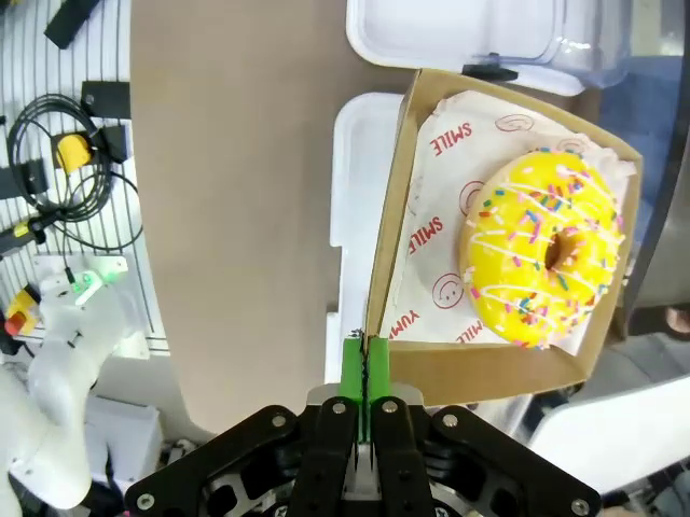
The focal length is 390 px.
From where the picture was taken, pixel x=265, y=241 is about 481 millimeters away.
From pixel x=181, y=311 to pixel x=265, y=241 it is 169 millimeters.
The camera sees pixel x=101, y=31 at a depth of 449 millimeters.
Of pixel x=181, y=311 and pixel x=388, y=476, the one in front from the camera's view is pixel x=388, y=476.
